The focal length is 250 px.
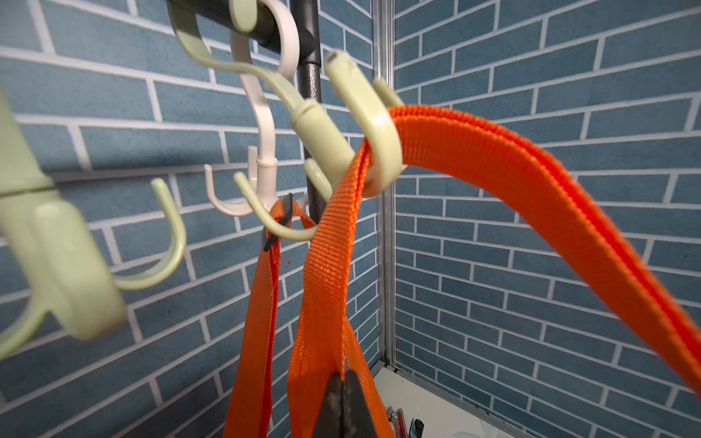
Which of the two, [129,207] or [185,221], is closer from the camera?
[129,207]

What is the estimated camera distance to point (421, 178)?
52.4 centimetres

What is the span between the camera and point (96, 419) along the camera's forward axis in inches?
9.40

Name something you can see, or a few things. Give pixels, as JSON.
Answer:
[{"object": "narrower orange band", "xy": [265, 303]}, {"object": "doubled orange strap", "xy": [325, 272]}, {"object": "pale green hook", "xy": [380, 140]}]

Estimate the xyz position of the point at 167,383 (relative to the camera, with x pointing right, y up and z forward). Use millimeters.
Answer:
(-203, -161, 282)

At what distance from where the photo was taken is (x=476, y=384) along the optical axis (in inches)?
21.97

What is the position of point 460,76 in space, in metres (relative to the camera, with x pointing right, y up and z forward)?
(0.210, 0.264, 0.436)

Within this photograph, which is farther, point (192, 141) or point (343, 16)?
point (343, 16)

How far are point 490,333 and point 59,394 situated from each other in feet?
2.089

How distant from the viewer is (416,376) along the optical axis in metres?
0.658

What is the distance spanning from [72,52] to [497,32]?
20.73 inches

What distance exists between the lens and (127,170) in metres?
0.233

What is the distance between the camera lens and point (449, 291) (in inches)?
21.53

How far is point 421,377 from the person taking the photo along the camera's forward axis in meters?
0.652

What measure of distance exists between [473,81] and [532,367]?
514mm

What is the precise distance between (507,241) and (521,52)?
0.286 meters

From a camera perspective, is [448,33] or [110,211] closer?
[110,211]

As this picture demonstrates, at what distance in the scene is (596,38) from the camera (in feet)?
1.075
